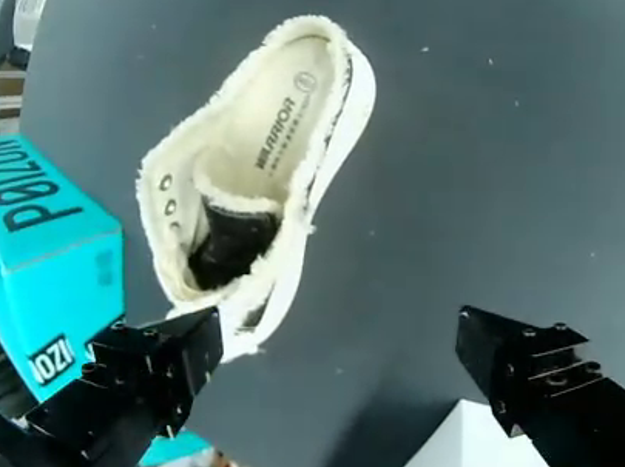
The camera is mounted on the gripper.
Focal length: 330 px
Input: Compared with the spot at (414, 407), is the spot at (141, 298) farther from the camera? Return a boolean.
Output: true
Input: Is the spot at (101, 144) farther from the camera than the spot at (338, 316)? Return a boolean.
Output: true
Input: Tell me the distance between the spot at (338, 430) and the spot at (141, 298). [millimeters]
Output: 264 mm
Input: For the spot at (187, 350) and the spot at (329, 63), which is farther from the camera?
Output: the spot at (329, 63)
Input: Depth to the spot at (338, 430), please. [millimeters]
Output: 297 mm
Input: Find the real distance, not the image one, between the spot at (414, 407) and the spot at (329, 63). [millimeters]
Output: 284 mm
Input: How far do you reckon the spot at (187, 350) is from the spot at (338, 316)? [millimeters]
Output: 186 mm
